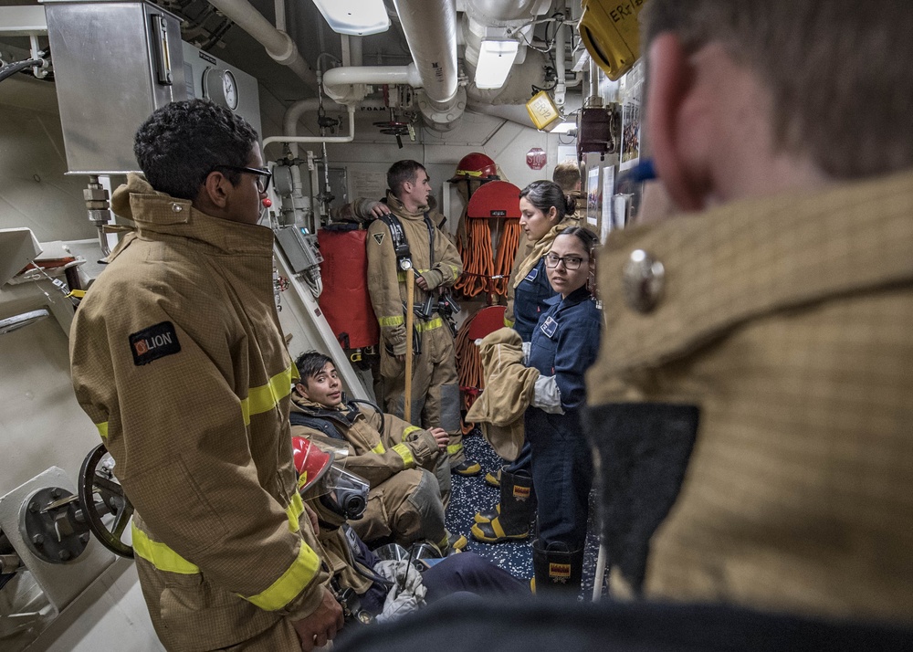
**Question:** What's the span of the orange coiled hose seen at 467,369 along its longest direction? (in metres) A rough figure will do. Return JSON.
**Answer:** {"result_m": 0.7}

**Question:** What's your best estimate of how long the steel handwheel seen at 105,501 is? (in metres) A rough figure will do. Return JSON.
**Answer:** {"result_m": 0.3}

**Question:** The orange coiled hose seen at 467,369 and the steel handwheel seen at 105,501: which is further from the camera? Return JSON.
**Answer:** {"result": "orange coiled hose"}

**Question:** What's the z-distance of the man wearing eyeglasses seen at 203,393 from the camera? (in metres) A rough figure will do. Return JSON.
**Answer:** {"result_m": 1.2}

